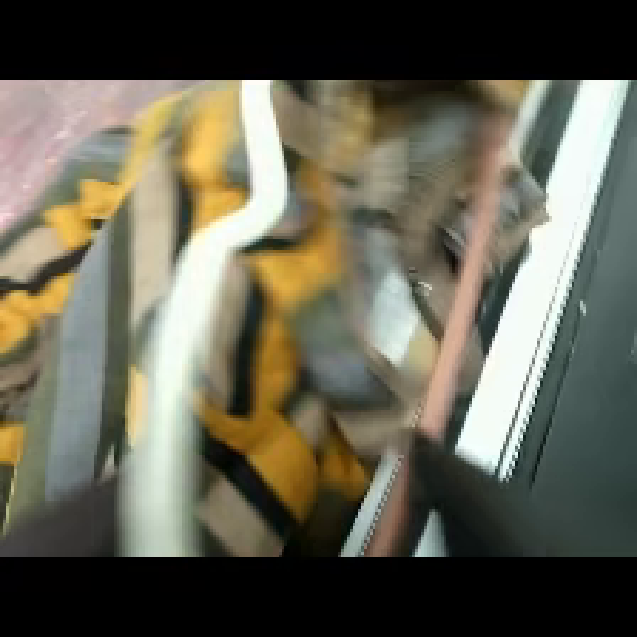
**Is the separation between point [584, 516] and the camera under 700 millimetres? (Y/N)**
Y

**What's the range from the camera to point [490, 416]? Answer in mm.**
488

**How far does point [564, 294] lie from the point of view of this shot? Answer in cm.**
53.1

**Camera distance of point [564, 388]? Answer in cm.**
48.0

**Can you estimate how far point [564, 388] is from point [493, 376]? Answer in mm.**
50

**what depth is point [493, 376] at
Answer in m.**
0.504

